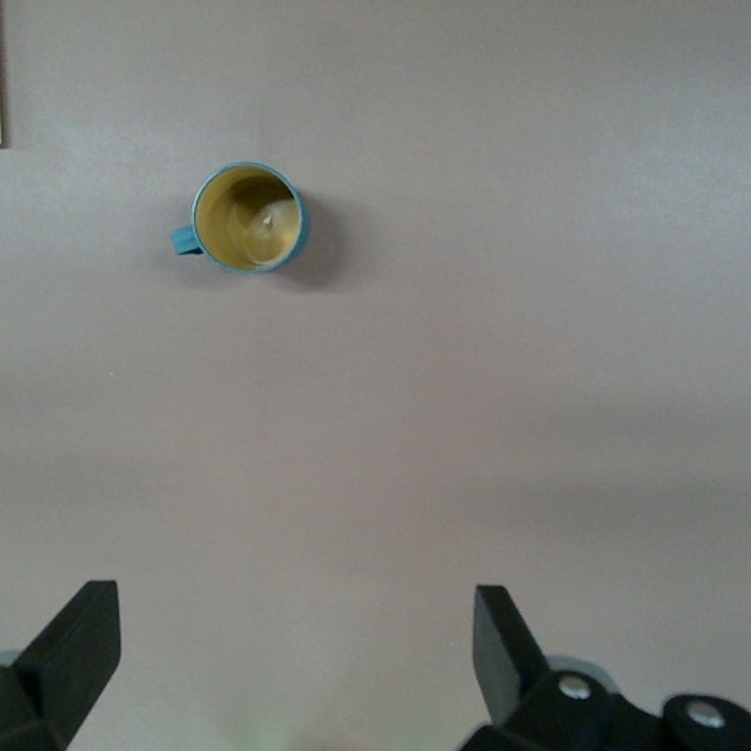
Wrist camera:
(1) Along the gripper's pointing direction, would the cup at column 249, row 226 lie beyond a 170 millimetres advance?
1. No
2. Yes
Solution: 2
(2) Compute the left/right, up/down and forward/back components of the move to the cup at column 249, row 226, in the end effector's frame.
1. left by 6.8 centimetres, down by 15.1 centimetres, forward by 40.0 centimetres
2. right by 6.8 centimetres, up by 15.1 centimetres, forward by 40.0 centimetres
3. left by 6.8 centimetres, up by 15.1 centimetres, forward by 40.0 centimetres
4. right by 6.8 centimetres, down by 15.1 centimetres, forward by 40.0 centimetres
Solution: 3
